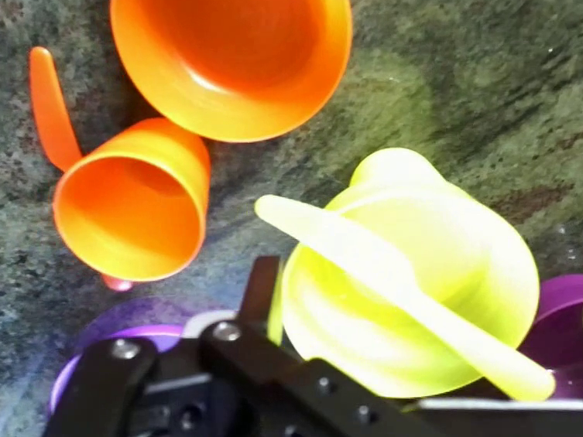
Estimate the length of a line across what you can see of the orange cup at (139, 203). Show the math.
Physical size ≈ 7.8 cm
Opposite edges: (103, 143), (180, 270)
Apparent size = √((180 - 103)² + (270 - 143)²) = 149 px
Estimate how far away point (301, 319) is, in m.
0.282
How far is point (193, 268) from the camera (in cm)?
41.2
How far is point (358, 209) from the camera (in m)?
0.242
